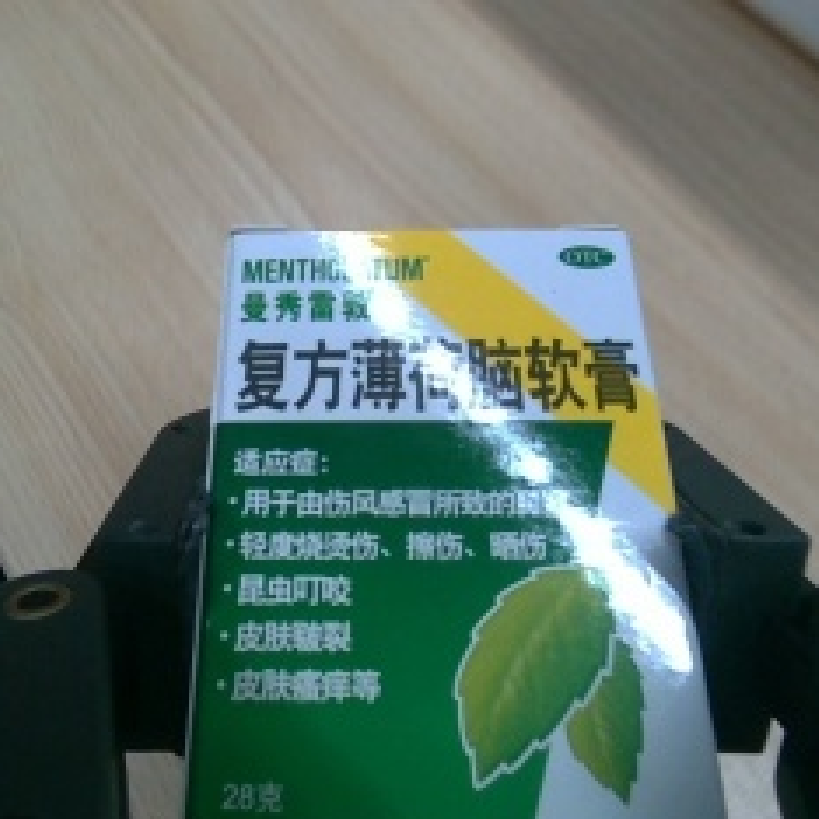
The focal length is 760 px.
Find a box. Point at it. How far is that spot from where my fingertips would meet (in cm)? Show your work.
Where the fingertips would meet: pixel (405, 463), depth ≈ 11.2 cm
Box: pixel (446, 680), depth ≈ 6.3 cm
Ahead = object depth - fingertip depth = 6.3 - 11.2 = -4.9 cm
Right of the fingertips ≈ 0.0 cm
Down from the fingertips ≈ 1.5 cm
Distance = sqrt(ahead^2 + right^2 + down^2) = sqrt((-4.9)^2 + 0.0^2 + 1.5^2) = 5.1 cm
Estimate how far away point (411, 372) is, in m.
0.08
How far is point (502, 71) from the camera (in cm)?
19.0
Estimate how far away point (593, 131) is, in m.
0.18
